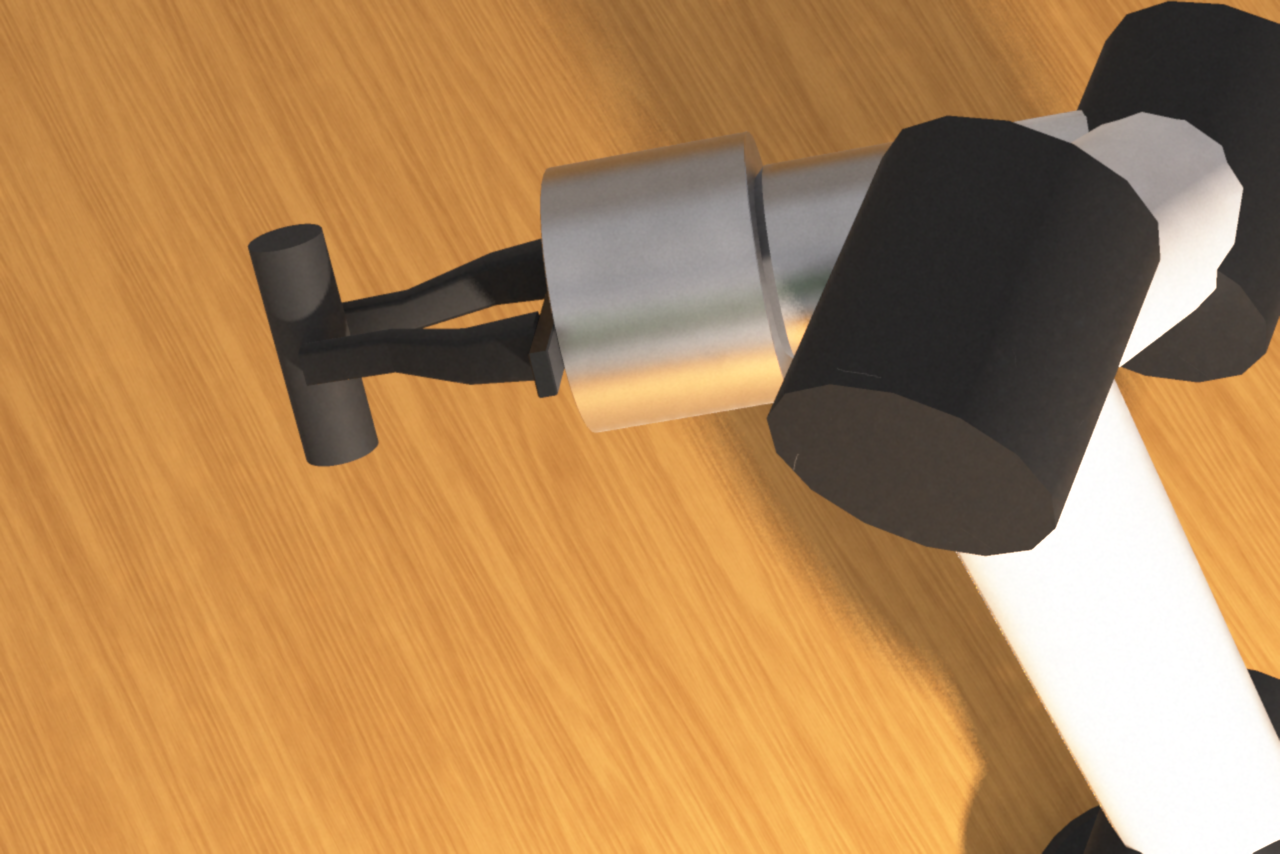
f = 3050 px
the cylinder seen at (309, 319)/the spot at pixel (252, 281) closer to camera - The cylinder seen at (309, 319)
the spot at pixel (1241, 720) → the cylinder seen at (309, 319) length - 30.7 cm
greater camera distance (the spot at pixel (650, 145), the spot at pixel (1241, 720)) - The spot at pixel (650, 145)
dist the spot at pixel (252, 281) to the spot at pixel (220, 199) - 4.1 cm
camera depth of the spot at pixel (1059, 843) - 110.1 cm
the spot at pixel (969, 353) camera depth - 73.9 cm
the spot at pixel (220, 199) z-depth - 125.4 cm
